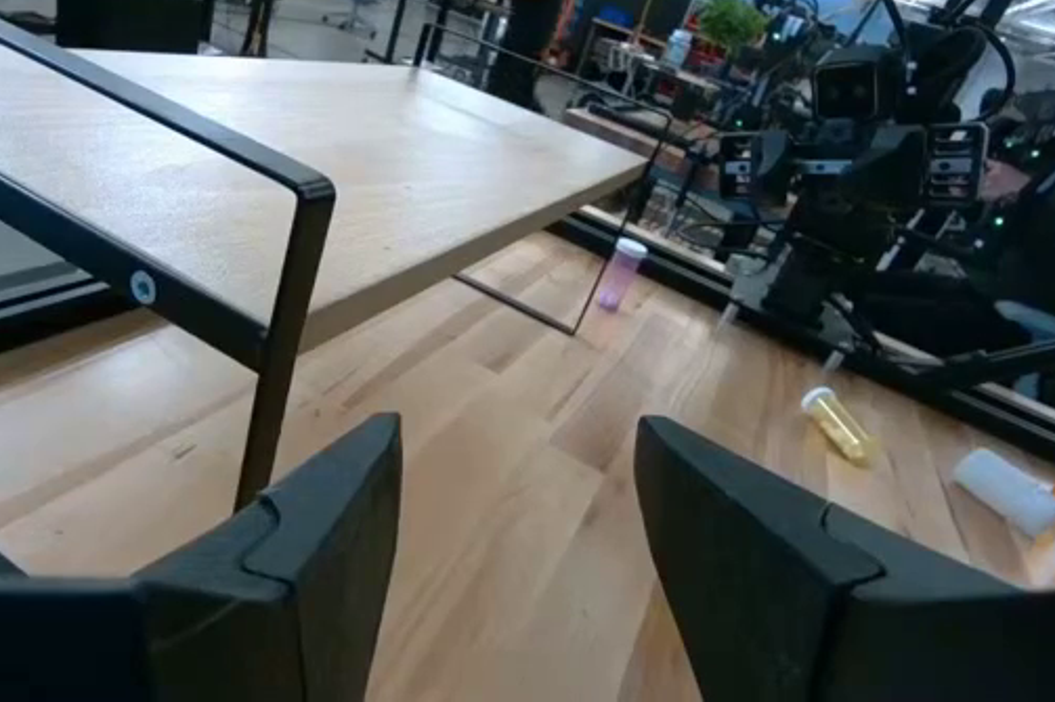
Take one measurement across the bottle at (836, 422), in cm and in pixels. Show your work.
Real size ≈ 6.4 cm
Edges: (810, 393), (869, 459)
Apparent size = √((869 - 810)² + (459 - 393)²) = 89 px
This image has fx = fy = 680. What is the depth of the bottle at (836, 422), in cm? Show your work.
Depth = focal length × real size / apparent size = 680 × 6.4 / 89 = 48.9 cm
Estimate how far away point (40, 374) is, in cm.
32.1
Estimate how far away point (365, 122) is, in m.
0.32
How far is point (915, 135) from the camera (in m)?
0.51
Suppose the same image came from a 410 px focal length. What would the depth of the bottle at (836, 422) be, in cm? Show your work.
Depth = focal length × real size / apparent size = 410 × 6.4 / 89 = 29.5 cm
